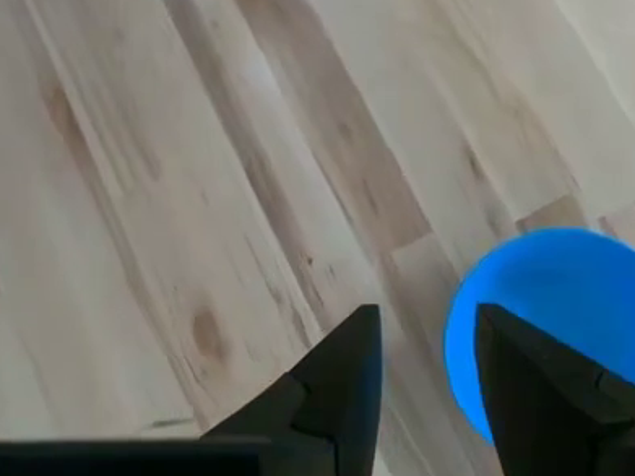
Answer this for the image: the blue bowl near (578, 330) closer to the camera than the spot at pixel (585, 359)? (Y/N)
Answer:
N
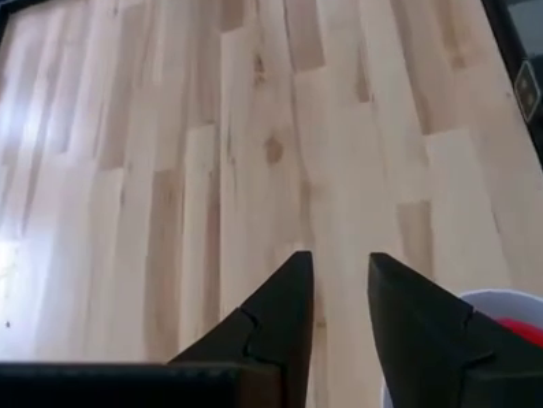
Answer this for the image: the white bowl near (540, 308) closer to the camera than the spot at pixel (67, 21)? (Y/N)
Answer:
Y
